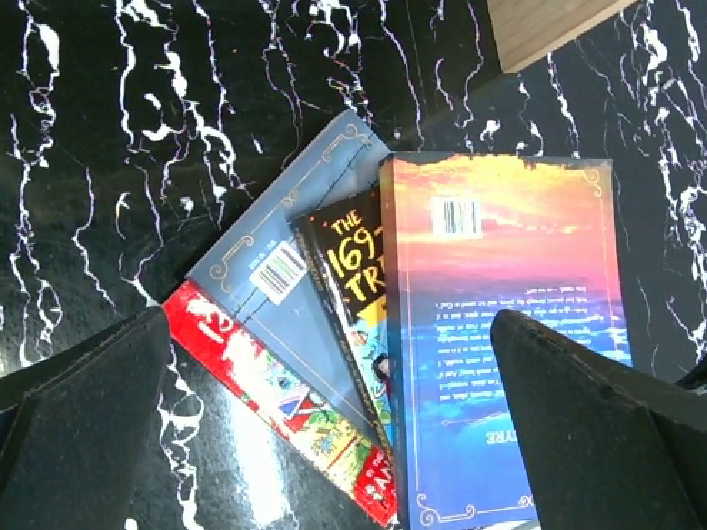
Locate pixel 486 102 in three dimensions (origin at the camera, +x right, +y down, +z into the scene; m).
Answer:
(0.103, -0.126, 0.430)

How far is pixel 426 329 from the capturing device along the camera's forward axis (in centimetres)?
31.0

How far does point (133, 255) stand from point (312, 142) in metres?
0.129

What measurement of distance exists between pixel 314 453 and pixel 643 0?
487 mm

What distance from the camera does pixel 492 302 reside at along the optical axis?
1.079 ft

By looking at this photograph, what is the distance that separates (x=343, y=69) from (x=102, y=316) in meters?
0.227

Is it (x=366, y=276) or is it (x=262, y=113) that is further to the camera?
(x=262, y=113)

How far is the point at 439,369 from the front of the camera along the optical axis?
0.310 m

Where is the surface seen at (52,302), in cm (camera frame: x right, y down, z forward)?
(-16.9, 2.1, 30.8)

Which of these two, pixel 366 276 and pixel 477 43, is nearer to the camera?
pixel 366 276

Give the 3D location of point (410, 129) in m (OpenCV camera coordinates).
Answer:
(0.041, -0.098, 0.403)

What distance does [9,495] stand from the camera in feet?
0.246

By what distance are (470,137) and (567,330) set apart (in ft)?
0.527

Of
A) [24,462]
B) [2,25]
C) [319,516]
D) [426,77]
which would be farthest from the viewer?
[426,77]

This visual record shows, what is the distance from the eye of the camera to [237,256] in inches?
12.39

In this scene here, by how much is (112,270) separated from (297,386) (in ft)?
0.425

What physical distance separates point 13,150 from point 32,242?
53mm

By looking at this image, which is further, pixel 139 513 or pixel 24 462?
pixel 139 513

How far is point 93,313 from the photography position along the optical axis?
1.036ft

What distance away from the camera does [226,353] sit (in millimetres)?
326

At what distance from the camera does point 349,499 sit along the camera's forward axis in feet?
1.200

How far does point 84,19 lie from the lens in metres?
0.324

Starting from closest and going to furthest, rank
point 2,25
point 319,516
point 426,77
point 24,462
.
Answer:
point 24,462
point 2,25
point 319,516
point 426,77
